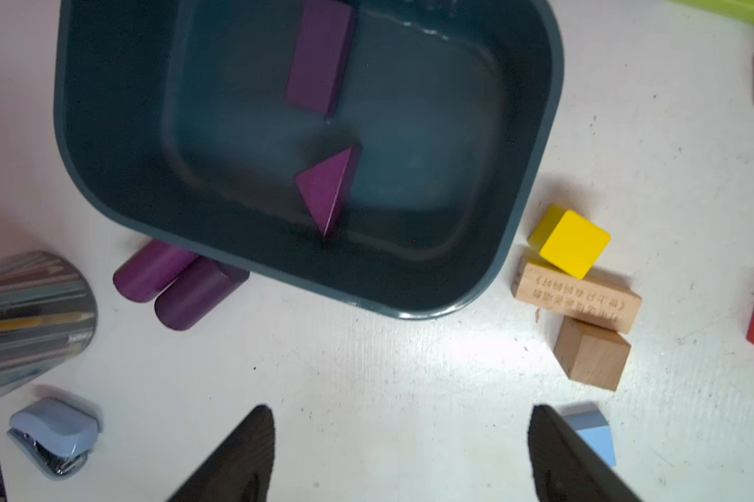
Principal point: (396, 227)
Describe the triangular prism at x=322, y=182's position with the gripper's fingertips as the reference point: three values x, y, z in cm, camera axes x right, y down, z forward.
-4.6, -7.5, 11.5
